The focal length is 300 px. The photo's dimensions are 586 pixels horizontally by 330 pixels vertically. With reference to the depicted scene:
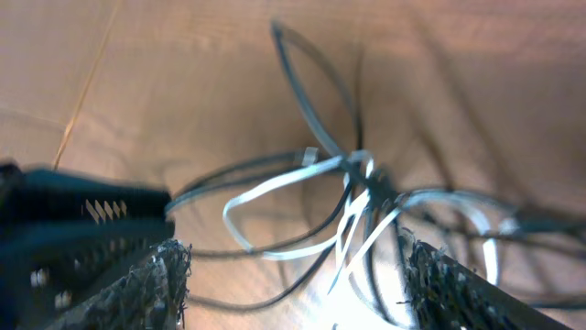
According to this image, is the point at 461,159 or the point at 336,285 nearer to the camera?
the point at 461,159

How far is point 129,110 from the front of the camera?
60.6cm

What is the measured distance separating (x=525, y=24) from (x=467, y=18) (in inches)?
1.65

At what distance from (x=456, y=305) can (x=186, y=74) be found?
52.0 centimetres

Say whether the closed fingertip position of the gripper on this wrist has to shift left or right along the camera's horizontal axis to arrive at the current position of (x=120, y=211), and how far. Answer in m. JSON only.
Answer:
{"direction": "left", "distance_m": 0.106}

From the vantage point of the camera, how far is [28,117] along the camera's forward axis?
73.3 centimetres

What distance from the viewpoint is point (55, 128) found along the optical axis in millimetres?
780

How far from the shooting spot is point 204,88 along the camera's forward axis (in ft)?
1.510

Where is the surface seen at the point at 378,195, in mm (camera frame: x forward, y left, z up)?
(260, -77, -28)

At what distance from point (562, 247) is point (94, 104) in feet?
2.894

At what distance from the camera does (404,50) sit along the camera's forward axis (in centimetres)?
27.7

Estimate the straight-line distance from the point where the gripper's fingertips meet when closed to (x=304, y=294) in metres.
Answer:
0.207

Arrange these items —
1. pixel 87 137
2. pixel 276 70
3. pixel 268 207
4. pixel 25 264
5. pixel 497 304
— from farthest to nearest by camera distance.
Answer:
pixel 87 137 → pixel 276 70 → pixel 268 207 → pixel 25 264 → pixel 497 304

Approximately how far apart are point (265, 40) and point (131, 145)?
0.343 m

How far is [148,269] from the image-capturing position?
0.244 ft

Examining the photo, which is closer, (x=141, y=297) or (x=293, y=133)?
(x=141, y=297)

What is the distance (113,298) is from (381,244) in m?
0.223

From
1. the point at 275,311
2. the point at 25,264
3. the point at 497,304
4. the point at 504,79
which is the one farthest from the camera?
the point at 275,311

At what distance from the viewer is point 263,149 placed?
1.168 feet

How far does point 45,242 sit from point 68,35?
83.1 centimetres

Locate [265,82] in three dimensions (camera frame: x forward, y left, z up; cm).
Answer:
(38.0, 3.1, 10.4)

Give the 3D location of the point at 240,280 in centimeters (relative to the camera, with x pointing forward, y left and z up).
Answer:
(33.2, 5.6, -13.2)

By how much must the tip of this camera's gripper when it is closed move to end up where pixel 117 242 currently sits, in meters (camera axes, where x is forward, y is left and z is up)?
(0.060, 0.091, -0.007)

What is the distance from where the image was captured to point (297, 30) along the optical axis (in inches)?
14.49

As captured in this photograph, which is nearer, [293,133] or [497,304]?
[497,304]

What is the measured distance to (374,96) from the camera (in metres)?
0.285

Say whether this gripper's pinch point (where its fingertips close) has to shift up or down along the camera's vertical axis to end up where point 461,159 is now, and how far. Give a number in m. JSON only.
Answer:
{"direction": "up", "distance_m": 0.038}
